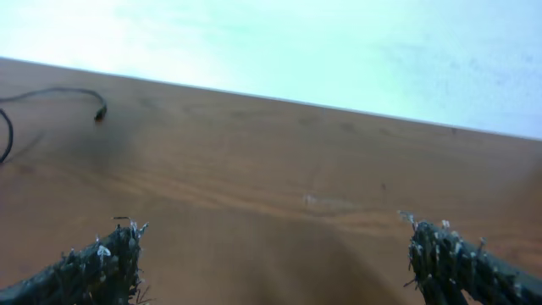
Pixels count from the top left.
1. The spot at pixel (404, 17) vs the spot at pixel (146, 162): is the first one farther from the camera? Write 1 for yes and 0 for no.
1
2. Tell me which of the spot at pixel (502, 53) and the spot at pixel (72, 164) is more distant from the lens.
The spot at pixel (502, 53)
3. Estimate the camera's range to the spot at pixel (254, 159). In cm, please. Round it. Spell it out.
Forty-four centimetres
4. The spot at pixel (387, 88) is less than 90 centimetres from camera, true? Write 1 for yes and 0 for no.
1
